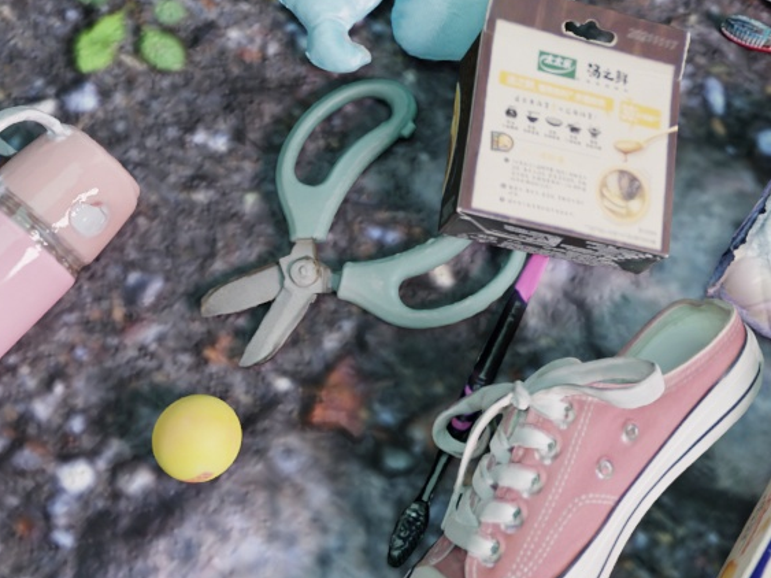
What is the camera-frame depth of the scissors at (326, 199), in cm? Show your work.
Edges: (201, 313), (524, 254)
Physical size across the line of sight ~ 17.1 cm
Size in pixels = sqrt((524 - 201)**2 + (313 - 254)**2) = 328 px
Focal length ~ 1260 px
Distance from the camera = focal length * physical size / size in pixels = 1260 * 17.1 / 328 = 65.7 cm
